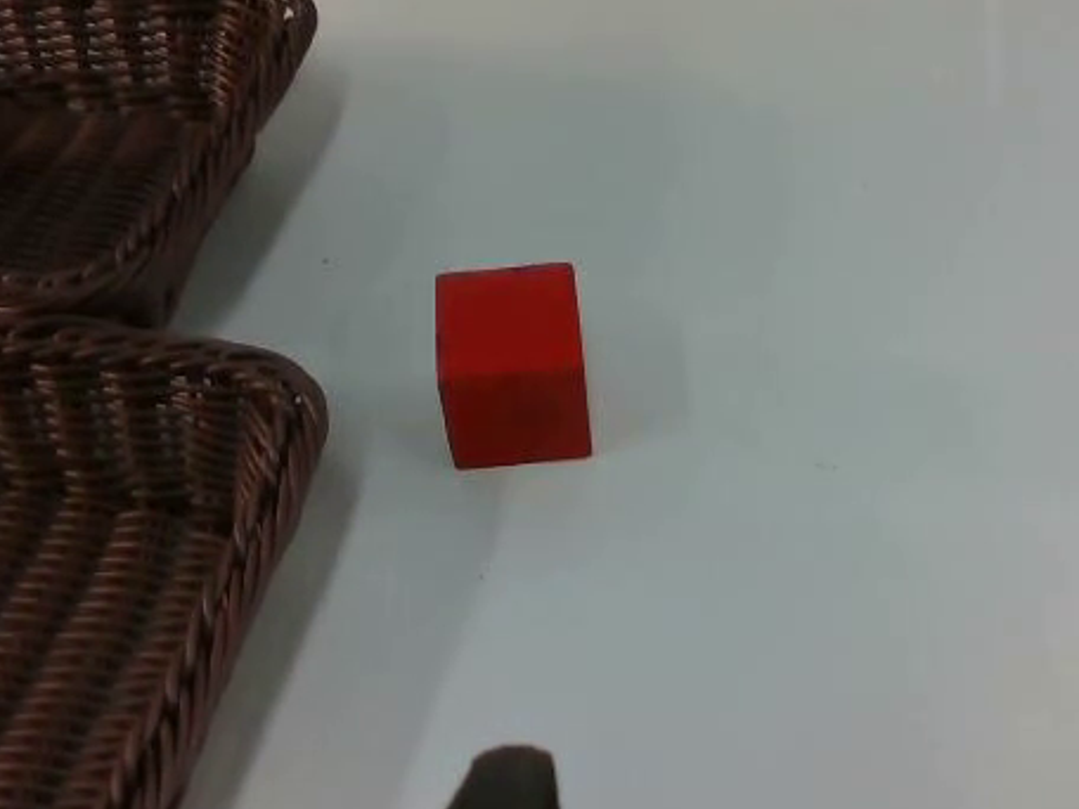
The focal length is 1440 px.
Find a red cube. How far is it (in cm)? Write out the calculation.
Location: (509, 363)
Edge pixels: (502, 269), (520, 465)
Apparent span = sqrt((520 - 502)**2 + (465 - 269)**2) = 197 px
Actual span ~ 6.7 cm
Depth = focal length * actual span / apparent span = 1440 * 6.7 / 197 = 49.0 cm
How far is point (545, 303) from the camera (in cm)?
47.9
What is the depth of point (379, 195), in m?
0.595
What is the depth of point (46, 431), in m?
0.477
